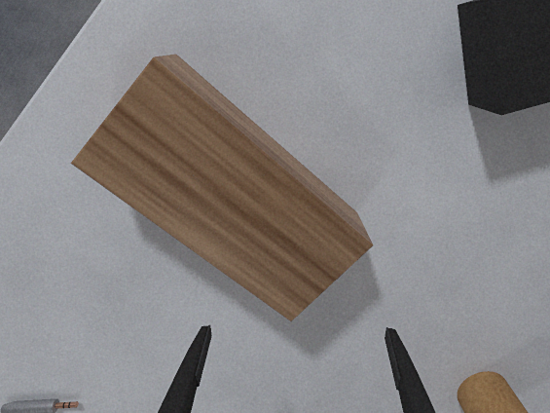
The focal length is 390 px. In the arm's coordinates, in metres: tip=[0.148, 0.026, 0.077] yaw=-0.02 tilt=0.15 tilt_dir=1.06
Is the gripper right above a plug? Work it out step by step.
Plug: pixel (37, 406)
Where the gripper would land: (292, 269)
Gap right in the image ≈ -0.163 m
Gap up in the image ≈ -0.118 m
Image right, in the arm's axes = (cos(yaw), sin(yaw)) = (cos(-0.02), sin(-0.02)) = (1.000, -0.020)
Image up, in the arm's axes = (-sin(yaw), cos(yaw)) = (0.020, 1.000)
Move = gap right * image right + gap up * image up = -0.163 * (1.000, -0.020) + (-0.118) * (0.020, 1.000) = (-0.165, -0.115) m
New position = tip + move = (0.148, 0.026) + (-0.165, -0.115) = (-0.017, -0.089) m
Distance to move = sqrt((-0.165)^2 + (-0.115)^2) = 0.201 m
Lined up (within 0.02 m)? 0.201 >= 0.02, so no
